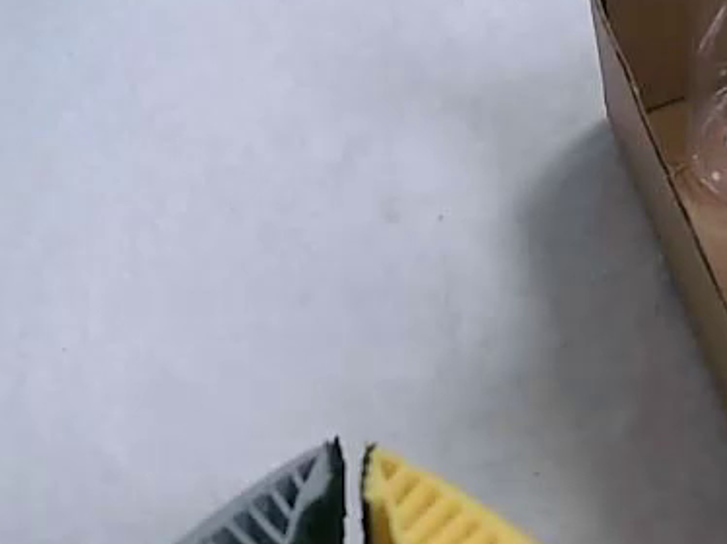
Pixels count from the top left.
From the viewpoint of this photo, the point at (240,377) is 23.0 centimeters away.
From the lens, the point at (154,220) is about 25.9 centimeters away.
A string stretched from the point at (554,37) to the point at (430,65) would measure 3.6 centimeters.
